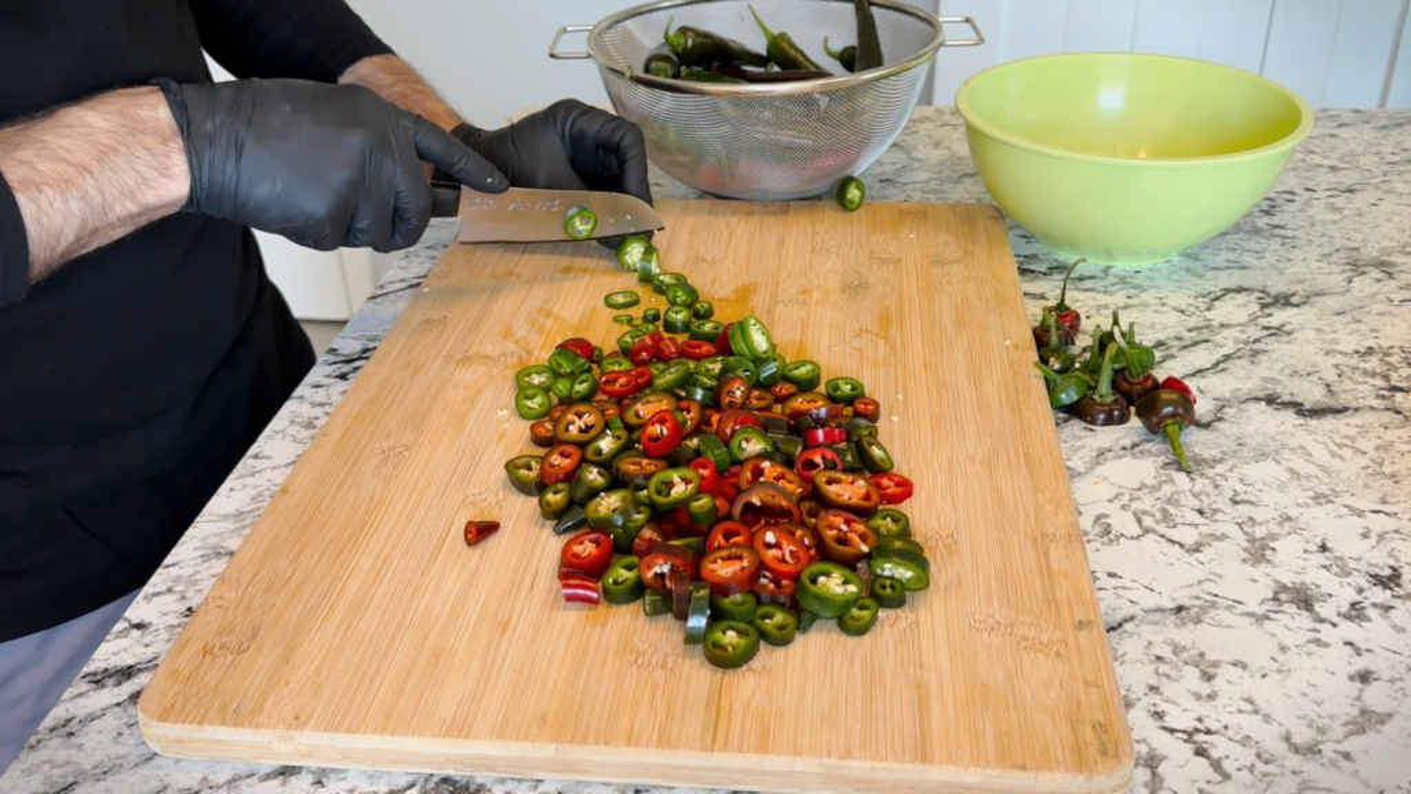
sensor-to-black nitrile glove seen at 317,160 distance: 93.5 cm
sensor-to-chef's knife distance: 109.5 cm
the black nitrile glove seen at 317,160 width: 9.8 cm
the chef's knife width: 3.6 cm
